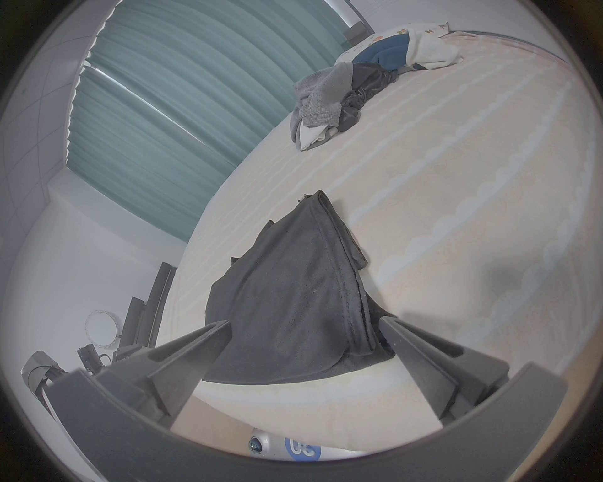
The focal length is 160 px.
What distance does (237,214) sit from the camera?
496 millimetres

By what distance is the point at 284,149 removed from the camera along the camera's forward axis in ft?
1.675

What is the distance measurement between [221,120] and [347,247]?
1.715 m

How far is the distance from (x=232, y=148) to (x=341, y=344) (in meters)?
1.799

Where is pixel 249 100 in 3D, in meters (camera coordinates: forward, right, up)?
(1.107, -0.445, 1.218)

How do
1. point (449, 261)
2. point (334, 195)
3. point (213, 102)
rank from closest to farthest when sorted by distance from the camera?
1. point (449, 261)
2. point (334, 195)
3. point (213, 102)

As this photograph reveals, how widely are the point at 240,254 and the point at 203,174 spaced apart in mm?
1753

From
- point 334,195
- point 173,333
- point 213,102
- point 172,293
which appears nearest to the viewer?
point 334,195

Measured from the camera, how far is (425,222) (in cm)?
12.0

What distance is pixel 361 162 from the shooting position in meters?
0.213

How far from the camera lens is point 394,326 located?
74mm

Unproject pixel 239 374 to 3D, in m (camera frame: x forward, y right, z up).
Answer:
(0.165, -0.079, -0.171)

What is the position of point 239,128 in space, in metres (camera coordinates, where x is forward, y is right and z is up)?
(1.281, -0.579, 1.056)

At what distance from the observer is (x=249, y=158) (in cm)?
104.9

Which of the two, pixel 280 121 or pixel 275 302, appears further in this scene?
pixel 280 121

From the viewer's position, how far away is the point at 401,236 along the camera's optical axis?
0.430 ft

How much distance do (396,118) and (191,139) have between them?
5.998ft

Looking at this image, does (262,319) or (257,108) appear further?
(257,108)

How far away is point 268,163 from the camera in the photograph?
22.07 inches

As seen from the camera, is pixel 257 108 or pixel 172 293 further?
pixel 257 108

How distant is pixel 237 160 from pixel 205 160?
1.152 ft

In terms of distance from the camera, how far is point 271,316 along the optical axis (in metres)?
0.170

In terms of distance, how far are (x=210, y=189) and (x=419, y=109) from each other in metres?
2.047
